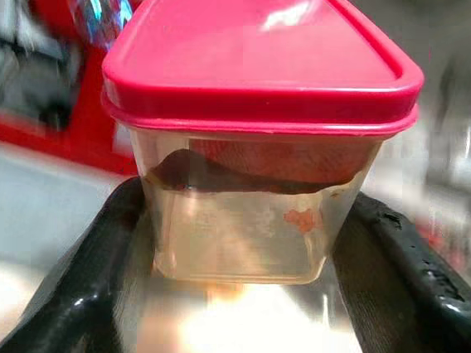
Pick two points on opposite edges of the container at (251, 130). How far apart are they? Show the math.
Actual size ≈ 4.9 cm
Edges: (128, 129), (397, 133)
Size in pixels = √((397 − 128)² + (133 − 129)²) = 269 px
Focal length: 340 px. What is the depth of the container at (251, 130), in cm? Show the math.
Distance = focal length × actual size ÷ size in pixels = 340 × 4.9 ÷ 269 = 6.2 cm
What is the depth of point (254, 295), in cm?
24.6
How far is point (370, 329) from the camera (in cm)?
7.0
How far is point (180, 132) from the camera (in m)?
0.060
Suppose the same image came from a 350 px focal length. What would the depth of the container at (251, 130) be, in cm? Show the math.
Distance = focal length × actual size ÷ size in pixels = 350 × 4.9 ÷ 269 = 6.4 cm
